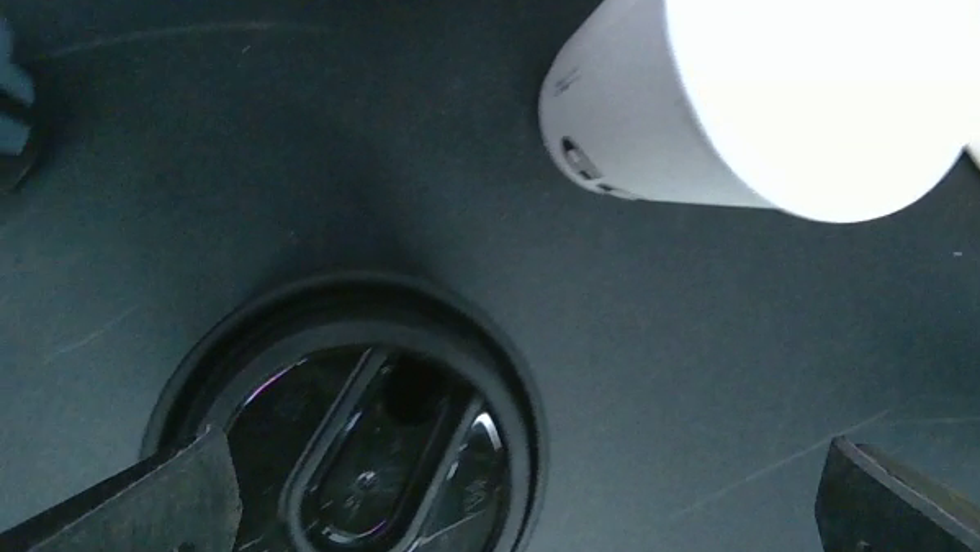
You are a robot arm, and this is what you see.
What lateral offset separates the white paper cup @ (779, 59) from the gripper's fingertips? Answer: Right by 0.052 m
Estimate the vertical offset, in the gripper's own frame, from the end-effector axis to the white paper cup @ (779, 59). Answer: Up by 0.049 m
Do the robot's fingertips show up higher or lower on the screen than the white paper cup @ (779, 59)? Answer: Lower
